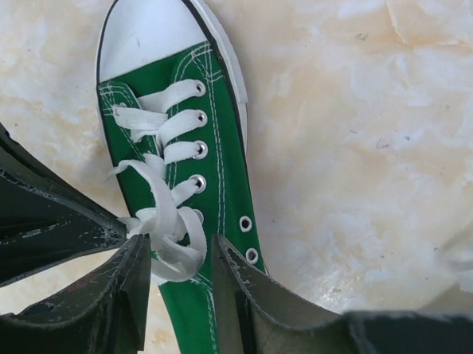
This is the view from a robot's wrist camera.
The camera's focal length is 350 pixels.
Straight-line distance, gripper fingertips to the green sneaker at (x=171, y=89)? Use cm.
7.9 cm
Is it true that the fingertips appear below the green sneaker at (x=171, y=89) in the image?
yes
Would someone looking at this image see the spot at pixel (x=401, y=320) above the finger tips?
no
